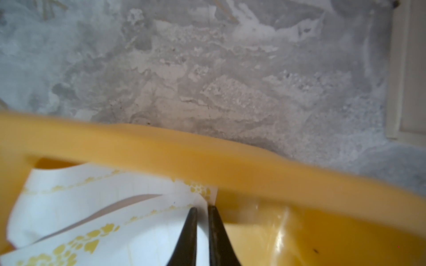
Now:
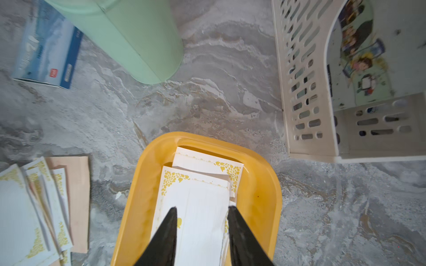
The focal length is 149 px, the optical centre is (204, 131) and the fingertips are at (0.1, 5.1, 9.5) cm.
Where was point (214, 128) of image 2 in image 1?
[196, 77]
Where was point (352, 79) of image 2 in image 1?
out of view
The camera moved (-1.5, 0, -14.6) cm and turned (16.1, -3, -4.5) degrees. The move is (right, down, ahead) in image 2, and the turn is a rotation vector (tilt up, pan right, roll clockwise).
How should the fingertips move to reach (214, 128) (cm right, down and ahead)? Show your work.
Match in image 1: (196, 77)
Lens distortion: small
With the camera's turn undone = (196, 77) rotated by (-16.1, 3, 4.5) degrees = (207, 121)
Shift in x = 207 − 214 = -7 px, too small to triangulate
Estimated depth ≈ 23.7 cm
Right of the camera = (x − centre x) × depth ÷ focal length = (214 − 204) × 23.7 ÷ 149 = 1.6 cm
Down from the camera = (y − centre y) × depth ÷ focal length = (128 − 131) × 23.7 ÷ 149 = -0.5 cm
From the fingertips = (right, down, depth) − fingertips = (1.6, -0.5, 23.7) − (0.1, 5.1, 9.5) = (1.5, -5.6, 14.2) cm
Is that point where the fingertips would close? no
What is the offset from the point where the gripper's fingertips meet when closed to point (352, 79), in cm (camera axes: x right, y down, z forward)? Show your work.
Match in image 1: out of view, so can't triangulate
Estimated depth ≈ 15.2 cm
Right of the camera ≈ 15.2 cm
Down from the camera ≈ -4.9 cm
From the fingertips = (right, down, depth) − fingertips = (15.2, -4.9, 15.2) − (0.1, 5.1, 9.5) = (15.1, -10.0, 5.7) cm
Is that point where the fingertips would close? no
